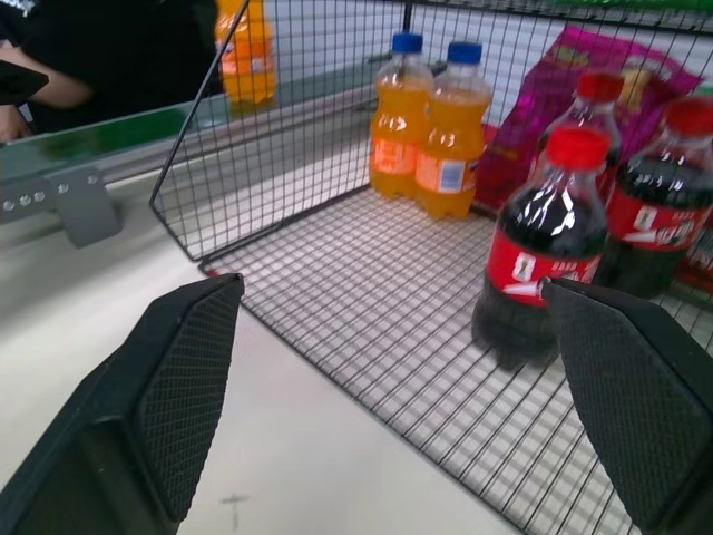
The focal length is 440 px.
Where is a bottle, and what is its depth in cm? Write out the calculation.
Pixel: (453, 145)
Opposite edges: (439, 216), (472, 42)
Size in the image = √((472 − 439)² + (216 − 42)²) = 177 px
Physical size ≈ 16.1 cm
Distance = focal length × physical size ÷ size in the image = 440 × 16.1 ÷ 177 = 40.0 cm
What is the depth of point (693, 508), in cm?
6.3
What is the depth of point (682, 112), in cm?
26.8
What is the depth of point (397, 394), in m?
0.29
